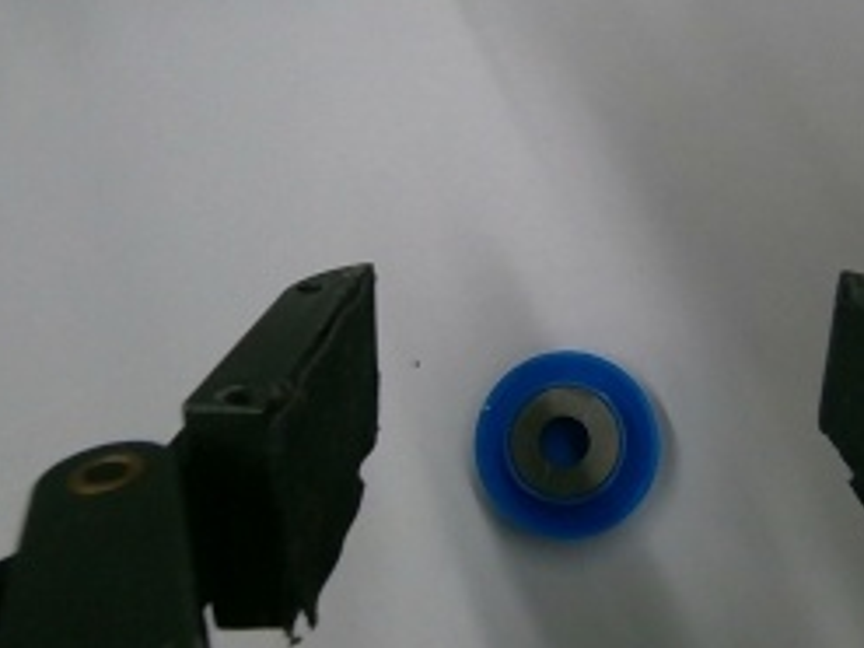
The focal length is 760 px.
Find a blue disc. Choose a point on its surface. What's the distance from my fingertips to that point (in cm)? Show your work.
Where the fingertips would meet: at (587, 307), depth ~ 11.2 cm
Blue disc: at (568, 422), depth ~ 12.4 cm
Ahead = object depth - fingertip depth = 12.4 - 11.2 = 1.2 cm
Right of the fingertips ~ -0.2 cm
Down from the fingertips ~ 1.9 cm
Total distance = sqrt(ahead**2 + right**2 + down**2) = sqrt(1.2**2 + (-0.2)**2 + 1.9**2) = 2.3 cm
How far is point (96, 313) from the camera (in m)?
0.147
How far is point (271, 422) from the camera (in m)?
0.065
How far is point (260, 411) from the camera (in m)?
0.064
